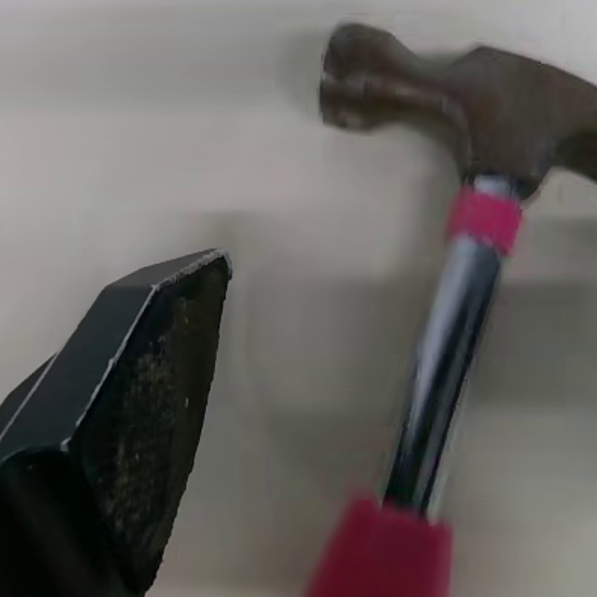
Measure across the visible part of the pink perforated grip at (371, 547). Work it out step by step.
True size ≈ 1.7 cm
Endpoints: (326, 547), (450, 547)
Size in pixels = 450 − 326 = 124 px
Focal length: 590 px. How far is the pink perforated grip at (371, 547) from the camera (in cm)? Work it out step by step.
Distance = focal length × true size / size in pixels = 590 × 1.7 / 124 = 8.1 cm
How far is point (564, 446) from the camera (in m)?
0.092
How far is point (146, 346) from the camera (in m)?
0.067
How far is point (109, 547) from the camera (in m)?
0.060
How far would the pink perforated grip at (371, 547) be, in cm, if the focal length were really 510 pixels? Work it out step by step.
Distance = focal length × true size / size in pixels = 510 × 1.7 / 124 = 7.0 cm
